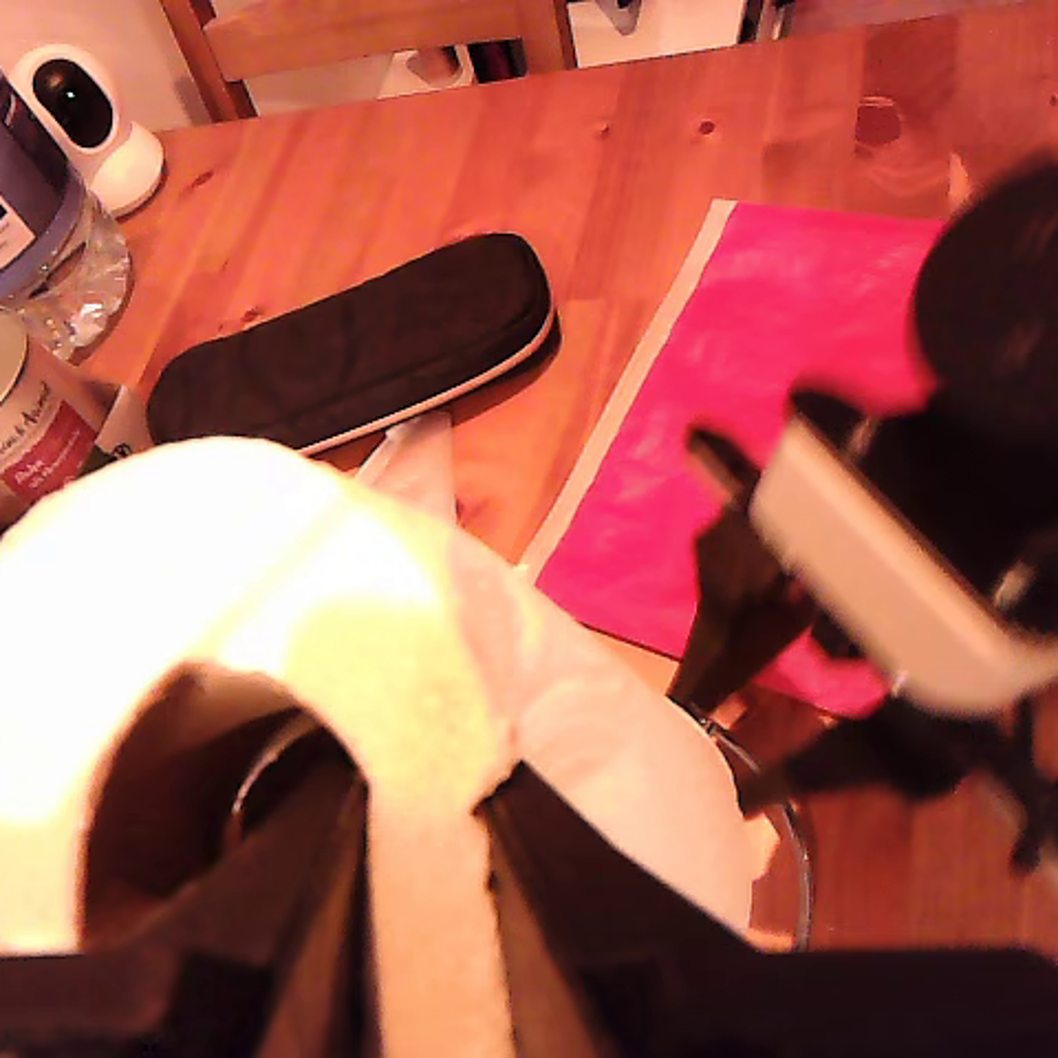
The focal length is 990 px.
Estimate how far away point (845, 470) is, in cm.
21.7
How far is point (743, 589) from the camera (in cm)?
30.5
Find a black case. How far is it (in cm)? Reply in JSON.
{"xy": [353, 340], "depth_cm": 54.7}
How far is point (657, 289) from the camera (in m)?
0.543
